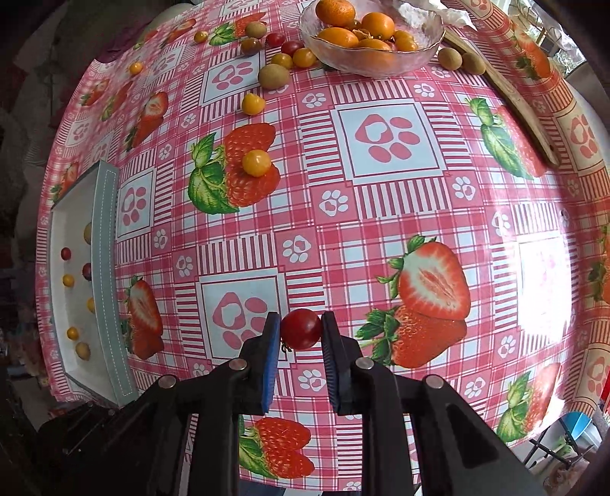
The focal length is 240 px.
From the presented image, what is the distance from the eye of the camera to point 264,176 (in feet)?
0.558

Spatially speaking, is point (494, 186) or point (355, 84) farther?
point (355, 84)

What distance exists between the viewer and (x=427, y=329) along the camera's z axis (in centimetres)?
13.7

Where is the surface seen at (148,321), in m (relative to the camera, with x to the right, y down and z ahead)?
(-0.150, 0.061, 0.194)

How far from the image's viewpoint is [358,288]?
0.151m

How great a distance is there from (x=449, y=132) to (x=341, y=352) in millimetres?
178

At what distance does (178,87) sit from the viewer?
206mm

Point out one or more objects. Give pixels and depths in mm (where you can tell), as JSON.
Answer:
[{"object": "tray", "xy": [105, 244], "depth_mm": 198}, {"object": "yellow tomato", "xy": [256, 163], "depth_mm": 156}, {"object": "red cherry tomato", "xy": [300, 329], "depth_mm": 118}, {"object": "wooden board", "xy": [526, 115]}]

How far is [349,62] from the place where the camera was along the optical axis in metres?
0.126

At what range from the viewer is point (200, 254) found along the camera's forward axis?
0.589 ft

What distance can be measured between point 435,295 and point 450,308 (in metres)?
0.016

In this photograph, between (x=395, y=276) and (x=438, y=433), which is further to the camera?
(x=395, y=276)

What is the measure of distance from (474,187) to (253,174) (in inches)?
6.52

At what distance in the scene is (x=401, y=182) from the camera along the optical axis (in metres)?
0.146

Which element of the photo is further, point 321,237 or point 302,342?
point 321,237

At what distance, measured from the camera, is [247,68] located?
7.19 inches

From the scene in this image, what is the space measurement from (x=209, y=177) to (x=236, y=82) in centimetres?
11.3

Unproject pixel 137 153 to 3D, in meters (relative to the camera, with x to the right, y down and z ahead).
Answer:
(-0.194, -0.128, 0.210)
